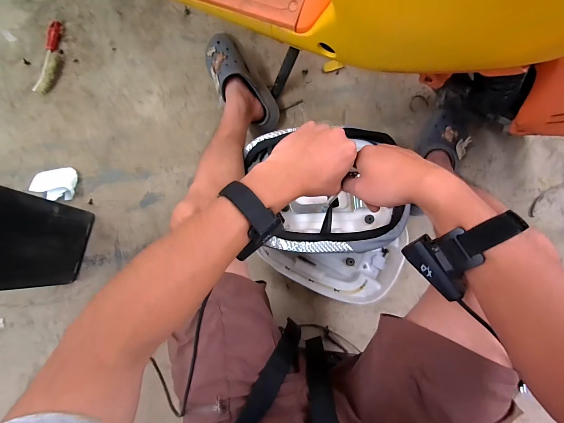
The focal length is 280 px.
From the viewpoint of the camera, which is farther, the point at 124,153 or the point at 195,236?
the point at 124,153

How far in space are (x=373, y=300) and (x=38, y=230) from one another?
0.74 meters

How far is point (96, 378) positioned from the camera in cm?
20.1

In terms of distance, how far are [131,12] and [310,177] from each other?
0.95m

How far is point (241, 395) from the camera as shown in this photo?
1.288 feet

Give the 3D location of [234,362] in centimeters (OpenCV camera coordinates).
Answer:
(-6.8, 21.7, 40.8)

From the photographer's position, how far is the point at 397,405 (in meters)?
0.33

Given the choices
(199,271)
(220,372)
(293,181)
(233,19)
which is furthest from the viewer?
(233,19)

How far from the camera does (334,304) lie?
70.8 cm

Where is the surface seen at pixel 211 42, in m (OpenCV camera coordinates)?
(-0.182, -0.437, 0.734)

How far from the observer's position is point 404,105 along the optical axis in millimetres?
778

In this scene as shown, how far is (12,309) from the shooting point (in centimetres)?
76.0

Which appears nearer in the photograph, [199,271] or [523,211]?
[199,271]

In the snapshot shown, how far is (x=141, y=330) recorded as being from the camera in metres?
0.22

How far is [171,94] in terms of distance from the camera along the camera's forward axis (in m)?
0.82

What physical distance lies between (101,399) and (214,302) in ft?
0.77

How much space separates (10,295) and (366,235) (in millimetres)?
908

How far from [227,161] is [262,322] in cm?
31.6

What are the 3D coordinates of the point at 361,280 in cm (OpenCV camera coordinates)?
(19.0, 16.4, 67.4)

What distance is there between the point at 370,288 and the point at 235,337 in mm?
371

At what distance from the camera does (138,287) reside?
0.23 metres

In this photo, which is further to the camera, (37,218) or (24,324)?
(24,324)

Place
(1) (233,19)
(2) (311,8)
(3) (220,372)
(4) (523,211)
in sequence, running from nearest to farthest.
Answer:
1. (3) (220,372)
2. (2) (311,8)
3. (1) (233,19)
4. (4) (523,211)
